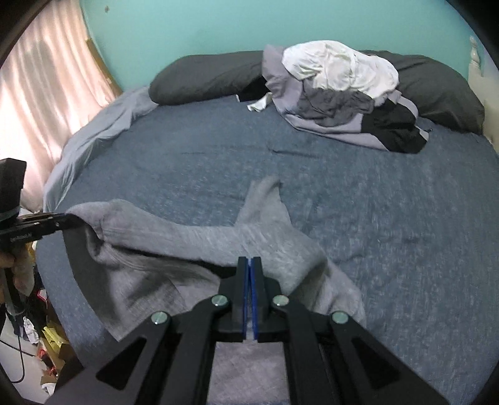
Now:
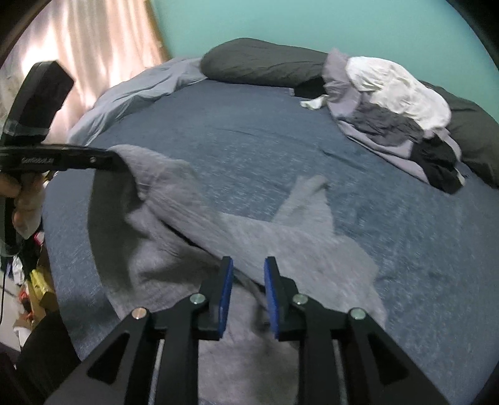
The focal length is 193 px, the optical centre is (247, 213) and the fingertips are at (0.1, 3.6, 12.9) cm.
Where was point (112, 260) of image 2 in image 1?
[100, 298]
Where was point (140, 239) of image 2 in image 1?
[114, 271]
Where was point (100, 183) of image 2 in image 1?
[69, 239]
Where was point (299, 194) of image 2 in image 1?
[254, 199]
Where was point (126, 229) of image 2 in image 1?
[102, 268]
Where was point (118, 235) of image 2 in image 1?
[98, 276]
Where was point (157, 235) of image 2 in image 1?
[125, 261]
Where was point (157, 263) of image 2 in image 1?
[133, 283]
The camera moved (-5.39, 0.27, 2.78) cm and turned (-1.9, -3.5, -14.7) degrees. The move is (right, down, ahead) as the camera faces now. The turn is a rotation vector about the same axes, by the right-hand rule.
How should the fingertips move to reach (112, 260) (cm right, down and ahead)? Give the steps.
In image 1: (100, 298)
Lens distortion: too large to triangulate
Depth ~ 18.2 cm
Right of the camera ~ -16.1 cm
Down from the camera ~ 5.6 cm
From the fingertips = (right, down, depth) - fingertips = (-16.1, 5.6, 18.2) - (0.1, 3.6, 12.9) = (-16.2, 2.0, 5.3) cm
Would the fingertips close on that exact spot? no
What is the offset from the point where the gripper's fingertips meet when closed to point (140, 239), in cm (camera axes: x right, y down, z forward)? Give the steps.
In image 1: (114, 271)
Lens distortion: too large to triangulate
Depth ~ 18.0 cm
Right of the camera ~ -11.4 cm
Down from the camera ~ 2.8 cm
From the fingertips = (right, down, depth) - fingertips = (-11.4, 2.8, 18.0) - (0.1, 3.6, 12.9) = (-11.5, -0.8, 5.1) cm
Would the fingertips close on that exact spot? no
